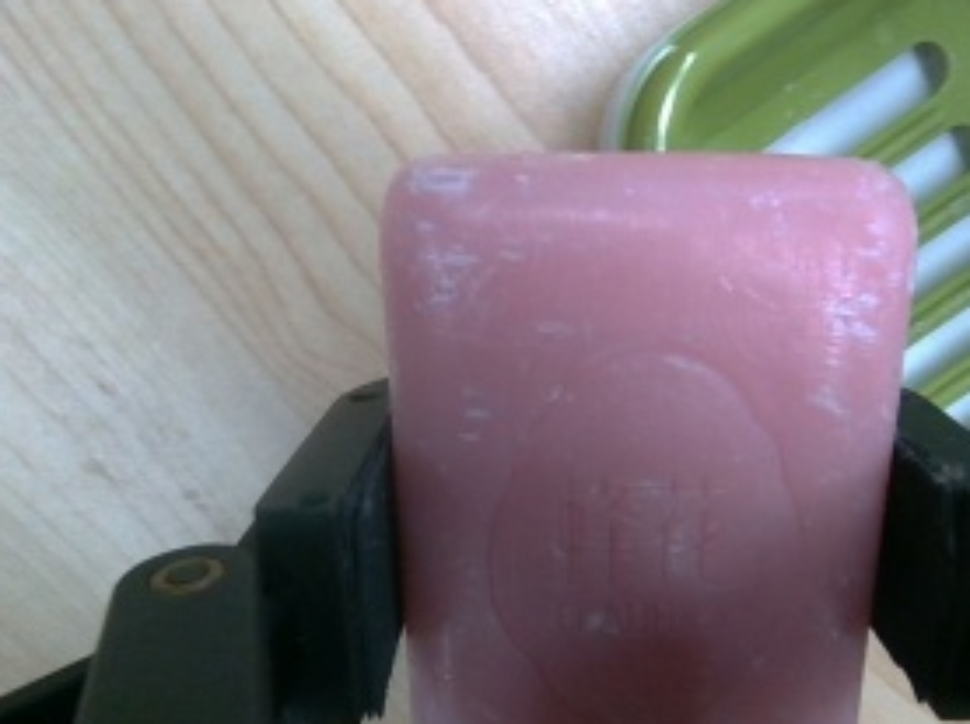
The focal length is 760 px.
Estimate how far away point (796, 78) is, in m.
0.143
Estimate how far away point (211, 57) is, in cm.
13.4
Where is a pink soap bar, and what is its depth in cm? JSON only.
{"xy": [635, 480], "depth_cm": 7.6}
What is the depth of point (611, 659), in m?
0.082
